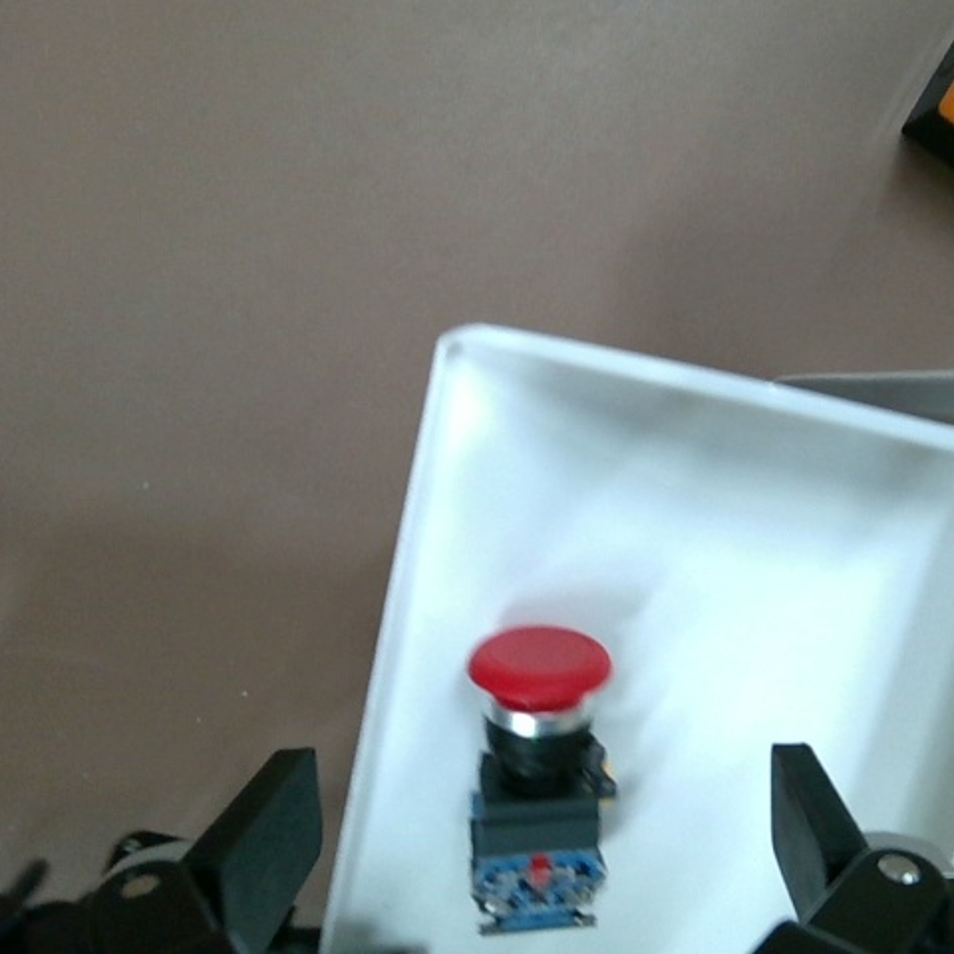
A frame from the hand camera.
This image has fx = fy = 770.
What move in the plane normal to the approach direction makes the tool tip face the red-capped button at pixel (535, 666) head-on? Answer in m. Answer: 0.005 m left; 0.005 m up
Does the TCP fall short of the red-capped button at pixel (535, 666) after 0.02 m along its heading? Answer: Yes
